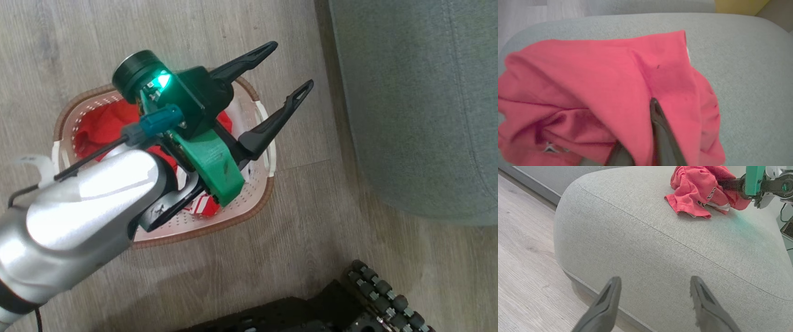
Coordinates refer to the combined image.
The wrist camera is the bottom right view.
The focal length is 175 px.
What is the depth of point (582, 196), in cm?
35.0
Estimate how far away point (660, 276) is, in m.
0.326
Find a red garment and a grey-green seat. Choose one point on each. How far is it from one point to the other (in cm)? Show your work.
Red garment: at (698, 187), depth ≈ 34.2 cm
Grey-green seat: at (664, 244), depth ≈ 31.3 cm
Difference in the image plane ≈ 13.2 cm
Depth difference = 34.2 - 31.3 = 2.9 cm
Straight-line distance = sqrt(difference in the image plane^2 + depth difference^2) = sqrt(13.2^2 + 2.9^2) = 13.5 cm
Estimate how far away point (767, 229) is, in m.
0.457
